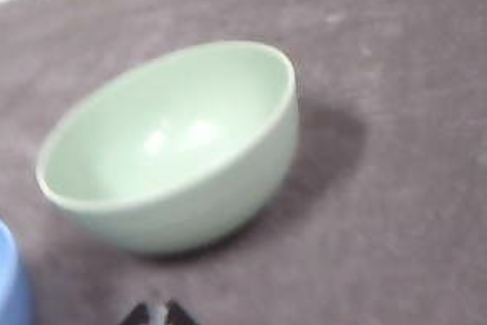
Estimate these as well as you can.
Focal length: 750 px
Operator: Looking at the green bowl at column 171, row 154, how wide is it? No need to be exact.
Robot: Probably around 12 cm.
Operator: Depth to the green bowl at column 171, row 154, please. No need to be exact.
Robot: I'd estimate 43 cm.
